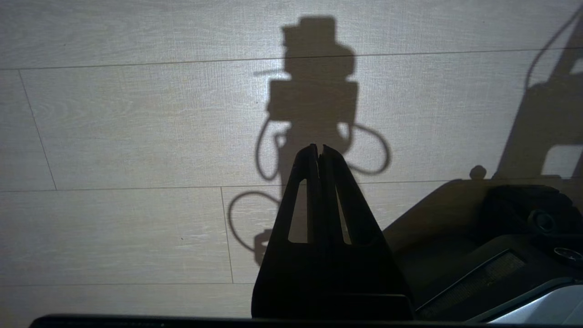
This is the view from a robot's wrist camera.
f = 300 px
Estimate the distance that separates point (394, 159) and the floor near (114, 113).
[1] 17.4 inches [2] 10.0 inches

1

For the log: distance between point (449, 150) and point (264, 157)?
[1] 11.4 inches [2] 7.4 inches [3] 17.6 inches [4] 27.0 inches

1

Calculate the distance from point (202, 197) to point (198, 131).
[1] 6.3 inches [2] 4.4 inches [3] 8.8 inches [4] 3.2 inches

2

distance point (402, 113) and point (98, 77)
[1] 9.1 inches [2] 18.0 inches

2

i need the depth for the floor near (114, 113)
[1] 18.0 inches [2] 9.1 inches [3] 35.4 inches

1

